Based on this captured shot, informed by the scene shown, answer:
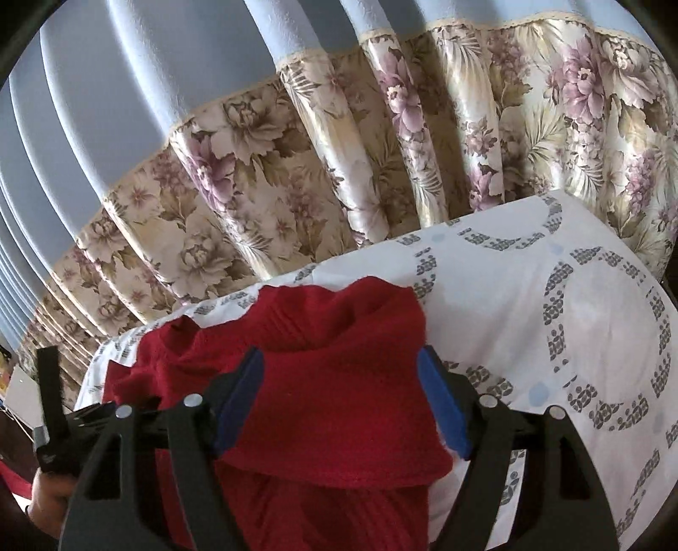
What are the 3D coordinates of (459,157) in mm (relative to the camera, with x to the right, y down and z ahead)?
(196, -201, 363)

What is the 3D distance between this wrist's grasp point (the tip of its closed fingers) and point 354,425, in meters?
0.06

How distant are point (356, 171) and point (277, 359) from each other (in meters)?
0.27

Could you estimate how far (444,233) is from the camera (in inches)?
10.89

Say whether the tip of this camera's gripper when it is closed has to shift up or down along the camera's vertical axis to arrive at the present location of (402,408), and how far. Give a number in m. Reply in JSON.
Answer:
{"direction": "down", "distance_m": 0.042}

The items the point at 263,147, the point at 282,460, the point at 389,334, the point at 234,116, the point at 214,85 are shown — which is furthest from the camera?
the point at 263,147

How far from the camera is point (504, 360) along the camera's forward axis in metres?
0.15

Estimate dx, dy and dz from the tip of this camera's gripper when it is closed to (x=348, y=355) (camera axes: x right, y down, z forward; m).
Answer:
(0.005, 0.018, 0.049)

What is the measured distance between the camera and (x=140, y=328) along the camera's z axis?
15.91 inches

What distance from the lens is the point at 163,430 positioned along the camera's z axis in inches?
2.39

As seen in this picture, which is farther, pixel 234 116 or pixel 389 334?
pixel 234 116

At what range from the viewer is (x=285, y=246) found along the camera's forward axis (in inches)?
17.72

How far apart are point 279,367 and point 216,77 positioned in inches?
16.16

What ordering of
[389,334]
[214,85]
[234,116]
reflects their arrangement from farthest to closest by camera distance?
[234,116] → [214,85] → [389,334]

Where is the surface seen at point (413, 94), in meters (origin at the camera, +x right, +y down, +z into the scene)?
(0.096, -0.239, 0.266)

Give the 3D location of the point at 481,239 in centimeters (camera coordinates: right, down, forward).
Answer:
(15.1, -4.2, 24.7)

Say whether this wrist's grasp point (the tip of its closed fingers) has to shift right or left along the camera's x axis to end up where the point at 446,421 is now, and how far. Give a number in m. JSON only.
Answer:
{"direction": "right", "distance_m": 0.037}

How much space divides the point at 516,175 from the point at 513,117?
0.12m

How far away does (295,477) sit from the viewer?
125 mm

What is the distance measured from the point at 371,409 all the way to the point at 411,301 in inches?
3.69

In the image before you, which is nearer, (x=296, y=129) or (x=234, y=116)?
(x=234, y=116)

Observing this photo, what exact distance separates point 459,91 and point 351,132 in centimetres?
17.0

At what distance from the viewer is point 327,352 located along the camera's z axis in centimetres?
18.7

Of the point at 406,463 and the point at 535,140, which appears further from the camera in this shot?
the point at 535,140

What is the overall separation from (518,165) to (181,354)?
0.61 m

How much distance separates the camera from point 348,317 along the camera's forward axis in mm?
216

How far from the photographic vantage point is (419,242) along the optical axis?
28.0 cm
